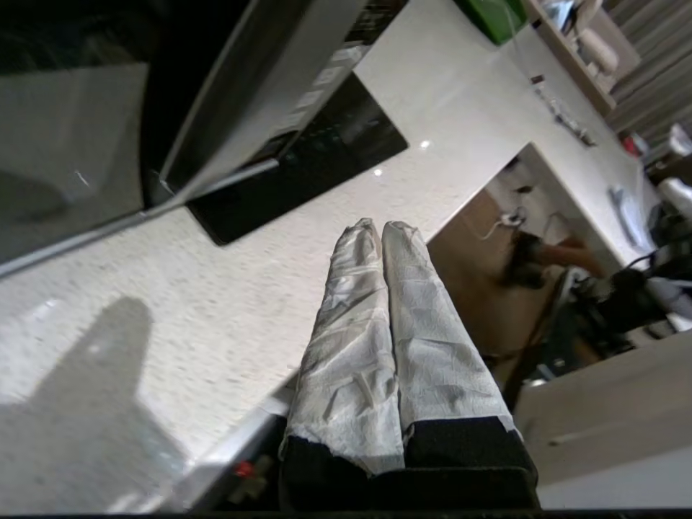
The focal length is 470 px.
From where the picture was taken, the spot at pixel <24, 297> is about 24.5 centimetres away.
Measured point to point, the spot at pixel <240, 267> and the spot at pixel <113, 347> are 10.6 centimetres apart.
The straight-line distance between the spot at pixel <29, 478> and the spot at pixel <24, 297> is 9.1 centimetres.
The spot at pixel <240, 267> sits 34.1 centimetres from the camera.
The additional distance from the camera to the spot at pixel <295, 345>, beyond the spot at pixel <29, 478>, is 12.8 centimetres.
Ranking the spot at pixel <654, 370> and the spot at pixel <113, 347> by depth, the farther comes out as the spot at pixel <654, 370>.
